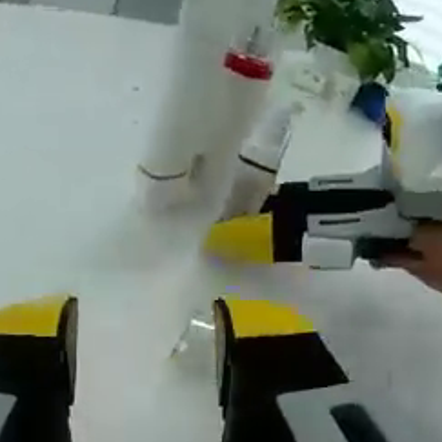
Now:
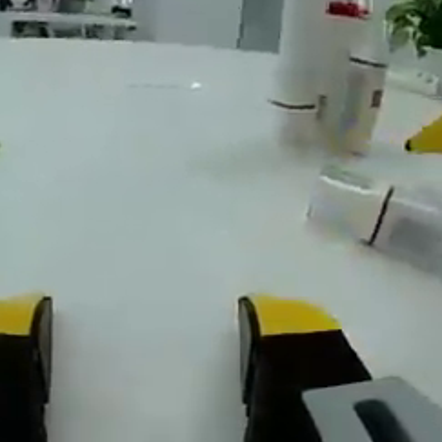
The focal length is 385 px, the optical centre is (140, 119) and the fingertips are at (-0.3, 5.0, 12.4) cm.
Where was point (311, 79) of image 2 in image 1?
[187, 143]
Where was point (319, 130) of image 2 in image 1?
[192, 190]
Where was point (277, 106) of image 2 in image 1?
[146, 174]
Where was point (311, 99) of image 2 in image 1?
[184, 165]
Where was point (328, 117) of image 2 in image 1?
[203, 175]
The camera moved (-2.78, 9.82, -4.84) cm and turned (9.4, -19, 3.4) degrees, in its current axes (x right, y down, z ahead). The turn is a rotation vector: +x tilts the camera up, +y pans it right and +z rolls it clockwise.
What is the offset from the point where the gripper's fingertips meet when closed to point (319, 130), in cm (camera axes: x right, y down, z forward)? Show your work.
Same point in image 1: (192, 190)
Lens distortion: significant, but it mostly cancels in the depth
Without the rotation = (192, 190) rotated by (-9.4, 19, -3.4) degrees = (347, 263)
Shift in y = 263 - 130 = 133 px
Pixels from centre = 263 - 119 = 144 px
Depth = (focal length · move down - pixels from centre · move ahead) / shift = (385 · 9.82 - 144 · (-4.84)) / 133 = (3780.7 - (-696.96)) / 133 = 4477.66 / 133 = 33.7 cm
Right of the camera ≈ 16.9 cm
Down from the camera ≈ 1.0 cm
Offset = (right, down, depth) - fingertips = (16.9, 1.0, 33.7) - (-0.3, 5.0, 12.4) = (17.2, -4.0, 21.3) cm
If I closed now, would that point be between the fingertips? no
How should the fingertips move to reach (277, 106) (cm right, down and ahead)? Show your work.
Same point in image 1: (146, 174)
Lens distortion: small
Without the rotation = (146, 174) rotated by (-9.4, 19, -3.4) degrees = (288, 243)
Shift in y = 243 - 106 = 137 px
Pixels from centre = 243 - 119 = 124 px
Depth = (focal length · move down - pixels from centre · move ahead) / shift = (385 · 9.82 - 124 · (-4.84)) / 137 = (3780.7 - (-600.16)) / 137 = 4380.86 / 137 = 32.0 cm
Right of the camera ≈ 11.9 cm
Down from the camera ≈ -1.2 cm
Offset = (right, down, depth) - fingertips = (11.9, -1.2, 32.0) - (-0.3, 5.0, 12.4) = (12.2, -6.2, 19.6) cm
If I closed now, would that point be between the fingertips? no
